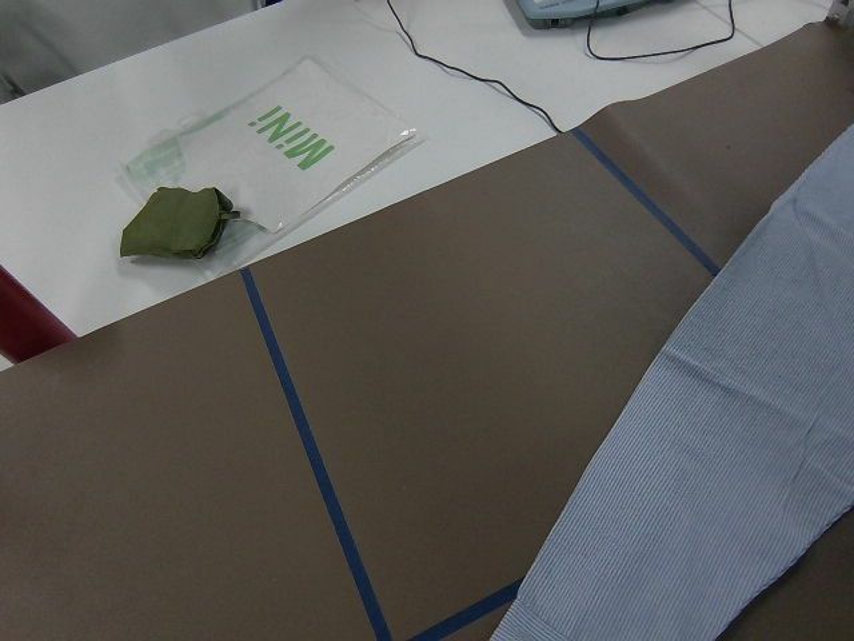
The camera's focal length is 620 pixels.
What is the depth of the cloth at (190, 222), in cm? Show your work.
True span ≈ 12.2 cm
Edges: (132, 221), (224, 224)
Span in pixels = √((224 − 132)² + (224 − 221)²) = 92 px
Distance = focal length × true span / span in pixels = 620 × 12.2 / 92 = 82.2 cm
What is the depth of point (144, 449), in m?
0.544
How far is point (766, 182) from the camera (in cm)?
63.1
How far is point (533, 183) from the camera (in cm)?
66.7
